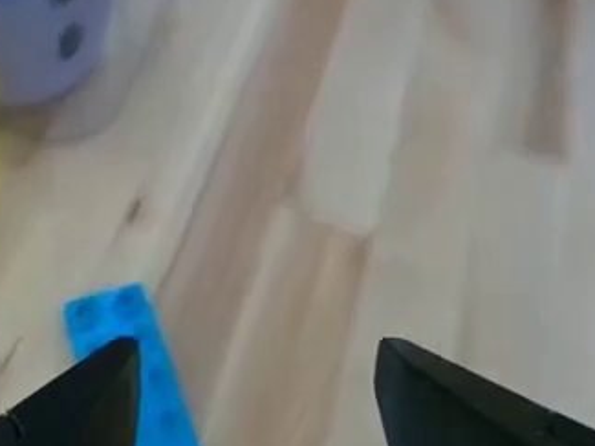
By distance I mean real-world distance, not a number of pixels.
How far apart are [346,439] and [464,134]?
0.582 ft

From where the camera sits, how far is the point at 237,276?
249 millimetres

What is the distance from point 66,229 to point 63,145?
0.151ft

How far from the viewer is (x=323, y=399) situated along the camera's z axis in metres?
0.229

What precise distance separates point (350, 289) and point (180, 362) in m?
0.080

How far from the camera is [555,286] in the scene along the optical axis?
28.7 centimetres

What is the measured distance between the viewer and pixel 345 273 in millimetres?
263

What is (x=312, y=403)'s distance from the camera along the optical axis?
227mm

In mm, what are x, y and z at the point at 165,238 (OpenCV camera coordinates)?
(-57, 7, 251)

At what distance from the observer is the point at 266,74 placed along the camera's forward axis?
12.60 inches

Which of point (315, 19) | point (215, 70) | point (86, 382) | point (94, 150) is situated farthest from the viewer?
point (315, 19)

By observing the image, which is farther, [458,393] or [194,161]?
[194,161]

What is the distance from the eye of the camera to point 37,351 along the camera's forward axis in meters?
0.211

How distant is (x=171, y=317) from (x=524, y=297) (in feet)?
0.517

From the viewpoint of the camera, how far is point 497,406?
7.9 centimetres

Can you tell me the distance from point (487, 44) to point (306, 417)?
0.256 m

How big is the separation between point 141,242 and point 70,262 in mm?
31

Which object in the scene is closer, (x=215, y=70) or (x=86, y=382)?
(x=86, y=382)

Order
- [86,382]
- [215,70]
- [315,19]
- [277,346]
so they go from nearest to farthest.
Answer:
[86,382]
[277,346]
[215,70]
[315,19]

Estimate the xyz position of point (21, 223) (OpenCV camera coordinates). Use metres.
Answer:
(-0.117, 0.000, 0.238)

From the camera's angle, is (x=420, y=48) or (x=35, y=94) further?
(x=420, y=48)

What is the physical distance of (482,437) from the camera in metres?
0.074

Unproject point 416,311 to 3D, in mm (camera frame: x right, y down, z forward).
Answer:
(50, 38, 261)
